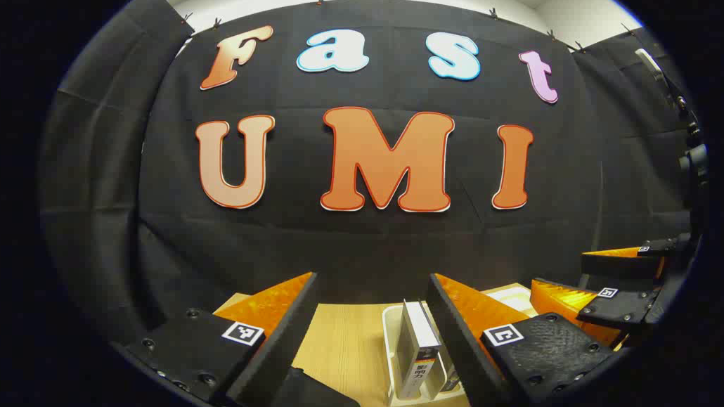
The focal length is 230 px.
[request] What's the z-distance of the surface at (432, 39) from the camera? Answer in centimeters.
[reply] The camera is 49.5 cm from the surface at (432, 39).
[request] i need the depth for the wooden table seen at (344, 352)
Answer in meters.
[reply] 0.452 m from the camera.
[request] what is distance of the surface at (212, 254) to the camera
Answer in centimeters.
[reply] I'd say 65.3 cm.
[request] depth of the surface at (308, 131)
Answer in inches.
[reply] 21.9 in.
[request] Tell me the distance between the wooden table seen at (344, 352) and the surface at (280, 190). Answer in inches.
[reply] About 20.5 in, straight-line.
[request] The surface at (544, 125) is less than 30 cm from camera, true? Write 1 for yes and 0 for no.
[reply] 0
